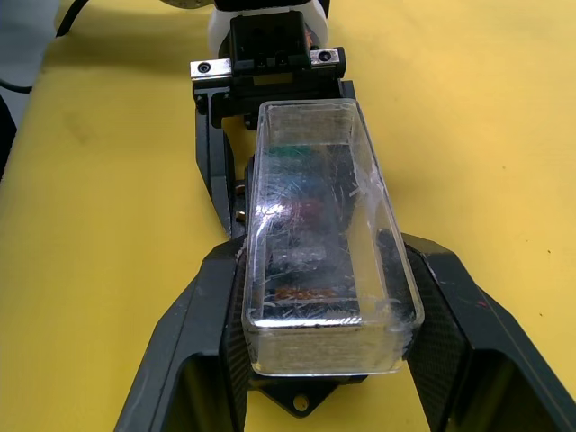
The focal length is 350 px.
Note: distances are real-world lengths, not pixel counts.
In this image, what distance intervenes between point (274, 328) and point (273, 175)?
0.170 feet

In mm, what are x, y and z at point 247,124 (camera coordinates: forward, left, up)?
(202, 26, 51)

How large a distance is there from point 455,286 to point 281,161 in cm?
6.5

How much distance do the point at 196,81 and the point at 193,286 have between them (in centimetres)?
12.5

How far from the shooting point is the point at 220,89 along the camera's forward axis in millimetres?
170

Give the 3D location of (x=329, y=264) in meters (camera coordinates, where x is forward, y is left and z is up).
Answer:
(0.084, -0.009, -0.012)

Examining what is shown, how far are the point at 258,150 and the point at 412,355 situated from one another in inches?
2.82

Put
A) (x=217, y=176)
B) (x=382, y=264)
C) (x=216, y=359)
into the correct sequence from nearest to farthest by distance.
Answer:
(x=216, y=359) < (x=382, y=264) < (x=217, y=176)

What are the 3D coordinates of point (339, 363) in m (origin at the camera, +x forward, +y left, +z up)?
(0.075, -0.010, -0.032)

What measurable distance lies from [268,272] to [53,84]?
21.8 centimetres

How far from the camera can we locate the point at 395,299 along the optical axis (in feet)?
0.237

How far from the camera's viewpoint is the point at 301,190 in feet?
0.338

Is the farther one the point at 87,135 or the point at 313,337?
the point at 87,135

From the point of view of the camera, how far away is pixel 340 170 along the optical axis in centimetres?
11.0

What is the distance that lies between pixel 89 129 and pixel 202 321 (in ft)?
0.583

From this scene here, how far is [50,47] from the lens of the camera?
0.234 meters

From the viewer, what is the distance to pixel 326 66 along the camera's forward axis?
0.176m

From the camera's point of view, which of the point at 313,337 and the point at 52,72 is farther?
the point at 52,72

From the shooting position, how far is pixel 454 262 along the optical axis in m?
0.073

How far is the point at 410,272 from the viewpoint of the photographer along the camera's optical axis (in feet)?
0.249

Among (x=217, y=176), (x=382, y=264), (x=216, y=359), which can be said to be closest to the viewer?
(x=216, y=359)

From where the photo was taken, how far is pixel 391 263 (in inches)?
3.12

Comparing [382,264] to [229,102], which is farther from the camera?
[229,102]
